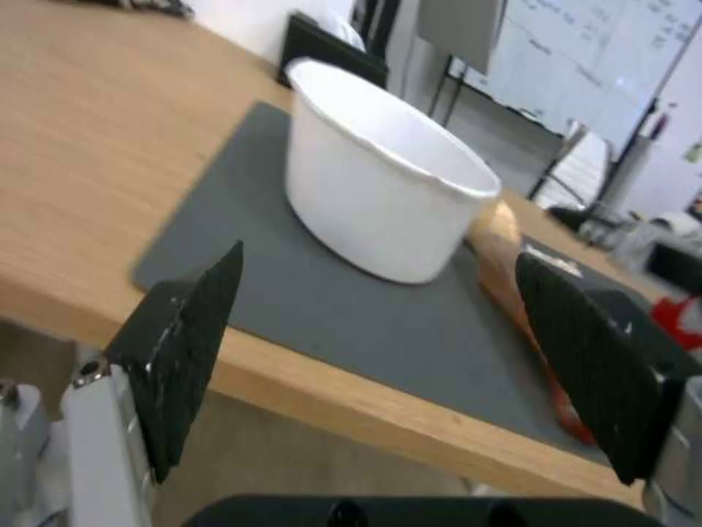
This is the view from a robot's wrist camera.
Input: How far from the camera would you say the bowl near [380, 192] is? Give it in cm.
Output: Roughly 30.1cm from the viewpoint.
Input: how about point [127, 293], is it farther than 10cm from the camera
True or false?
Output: true
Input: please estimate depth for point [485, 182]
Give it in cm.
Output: Approximately 38.1cm.
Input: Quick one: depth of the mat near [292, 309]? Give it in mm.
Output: Somewhere near 271mm.
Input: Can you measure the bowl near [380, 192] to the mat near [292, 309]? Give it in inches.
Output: They're about 4.1in apart.
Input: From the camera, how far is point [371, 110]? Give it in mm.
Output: The camera is 471mm from point [371, 110].
